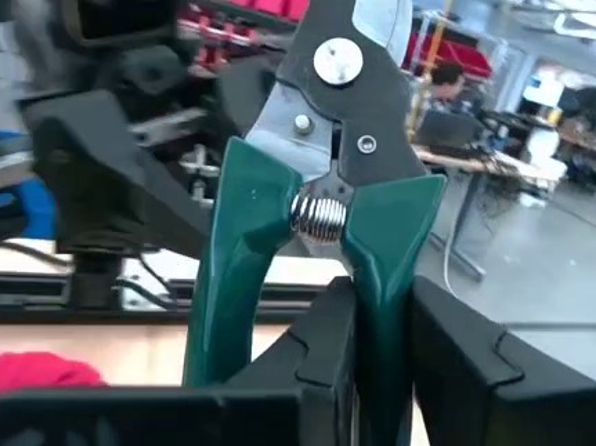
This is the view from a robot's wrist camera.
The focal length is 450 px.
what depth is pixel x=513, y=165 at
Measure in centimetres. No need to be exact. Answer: 276 centimetres
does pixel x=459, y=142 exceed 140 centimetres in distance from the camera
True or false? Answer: true
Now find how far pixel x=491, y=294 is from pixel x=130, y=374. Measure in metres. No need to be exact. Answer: 2.77 metres
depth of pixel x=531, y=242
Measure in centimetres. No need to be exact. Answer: 392 centimetres
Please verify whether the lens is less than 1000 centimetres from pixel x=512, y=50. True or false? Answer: true
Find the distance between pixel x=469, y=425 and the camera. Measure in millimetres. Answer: 64 millimetres
